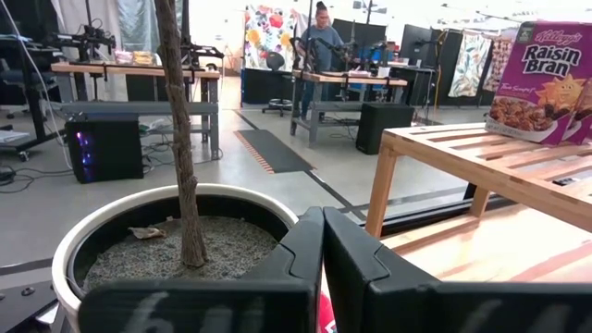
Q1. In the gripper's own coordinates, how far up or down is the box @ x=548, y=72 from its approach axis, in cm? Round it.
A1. The TCP, moving up or down in the gripper frame to center on the box @ x=548, y=72, needs to go 4 centimeters up.

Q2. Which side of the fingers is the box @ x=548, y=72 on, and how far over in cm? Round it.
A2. Probably 25 centimeters right.

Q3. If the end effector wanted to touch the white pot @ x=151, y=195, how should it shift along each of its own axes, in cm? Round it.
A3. Move 15 centimeters left, 7 centimeters down and 17 centimeters forward.

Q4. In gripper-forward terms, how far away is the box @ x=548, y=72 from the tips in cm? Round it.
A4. Estimated 23 centimeters.

